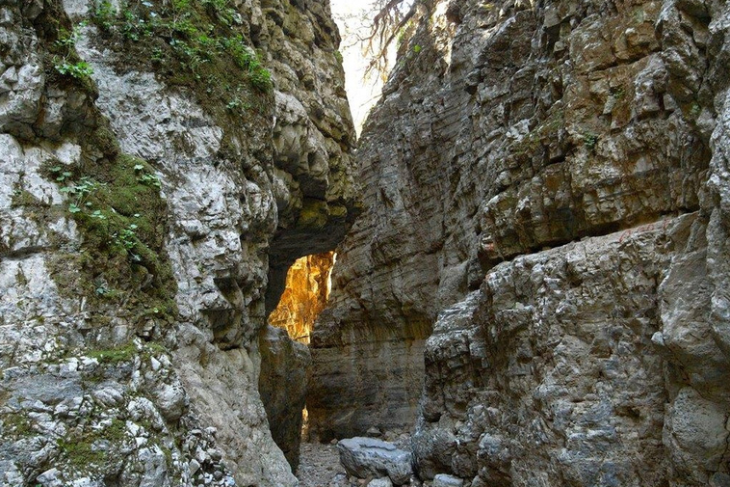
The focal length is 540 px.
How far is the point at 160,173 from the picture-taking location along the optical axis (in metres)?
7.07

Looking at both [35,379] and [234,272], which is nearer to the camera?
[35,379]

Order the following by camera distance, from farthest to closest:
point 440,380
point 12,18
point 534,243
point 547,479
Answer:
1. point 440,380
2. point 534,243
3. point 547,479
4. point 12,18

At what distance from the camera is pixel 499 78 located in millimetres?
12319

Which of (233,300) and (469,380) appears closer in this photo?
(233,300)

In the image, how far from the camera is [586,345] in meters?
6.78

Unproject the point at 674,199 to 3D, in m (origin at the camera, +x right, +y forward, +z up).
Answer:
(3.68, 6.42, 0.53)

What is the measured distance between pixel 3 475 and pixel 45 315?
50.5 inches

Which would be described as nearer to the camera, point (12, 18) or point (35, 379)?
point (35, 379)

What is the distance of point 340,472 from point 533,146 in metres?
8.89

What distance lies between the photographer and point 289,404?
13.1m

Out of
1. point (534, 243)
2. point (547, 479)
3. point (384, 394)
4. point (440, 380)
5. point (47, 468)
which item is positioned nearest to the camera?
point (47, 468)

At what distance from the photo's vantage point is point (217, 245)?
7.23 m

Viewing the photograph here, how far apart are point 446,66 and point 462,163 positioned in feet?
13.4

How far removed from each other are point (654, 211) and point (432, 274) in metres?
10.1

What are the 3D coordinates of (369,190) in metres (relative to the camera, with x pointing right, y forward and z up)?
(0.15, 19.23, 1.89)

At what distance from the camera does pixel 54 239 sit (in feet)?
15.7

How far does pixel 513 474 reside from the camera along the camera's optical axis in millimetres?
7585

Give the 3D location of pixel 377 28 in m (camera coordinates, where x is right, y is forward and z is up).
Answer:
(0.49, 21.91, 8.72)

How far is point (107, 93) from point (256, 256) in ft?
11.0

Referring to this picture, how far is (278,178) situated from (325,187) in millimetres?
1793

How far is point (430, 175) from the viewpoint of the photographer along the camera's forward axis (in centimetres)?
1710

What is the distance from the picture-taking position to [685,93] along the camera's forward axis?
525 centimetres
